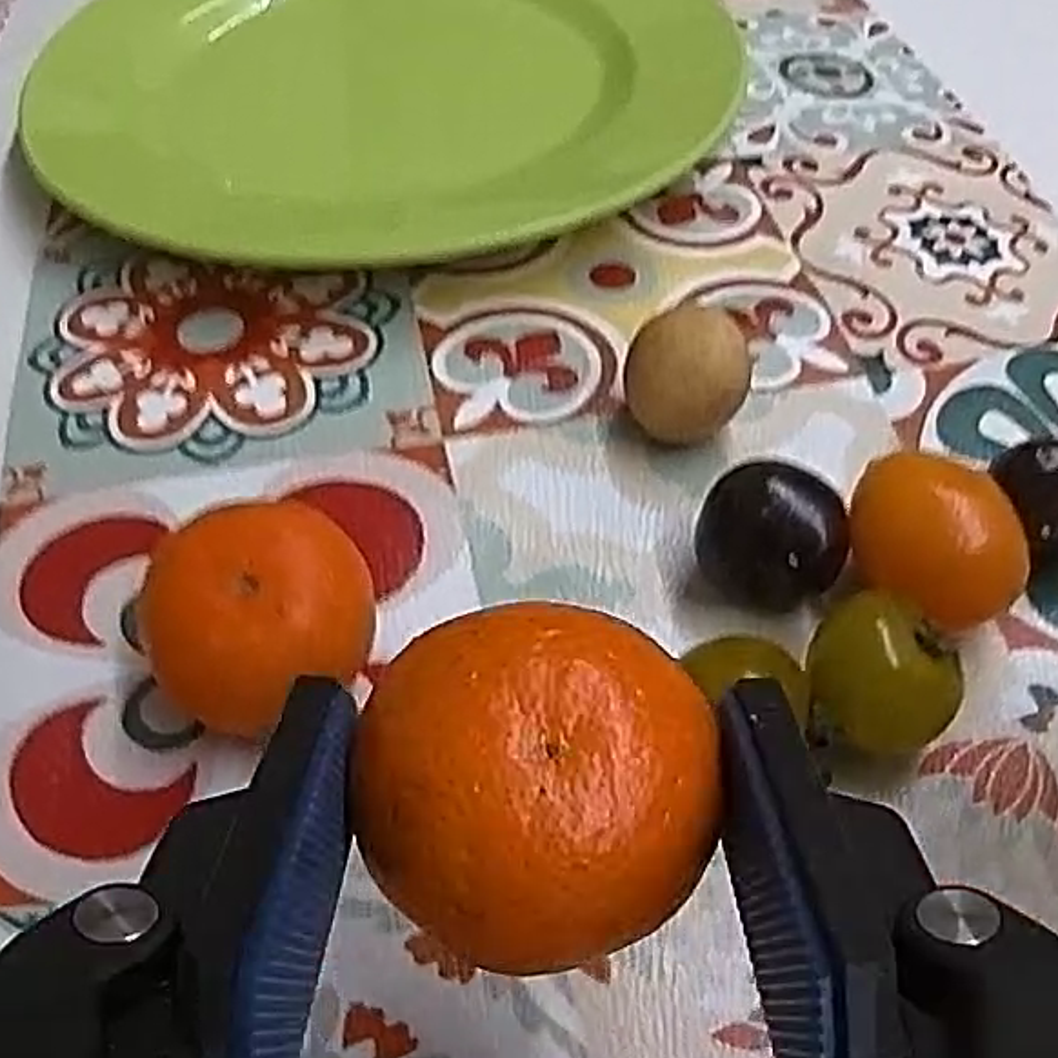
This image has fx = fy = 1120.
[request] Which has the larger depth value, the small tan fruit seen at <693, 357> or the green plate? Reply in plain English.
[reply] It's the green plate.
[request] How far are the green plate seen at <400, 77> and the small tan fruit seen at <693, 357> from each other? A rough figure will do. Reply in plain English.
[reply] The distance is about 16 cm.
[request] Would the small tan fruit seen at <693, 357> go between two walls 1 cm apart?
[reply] no
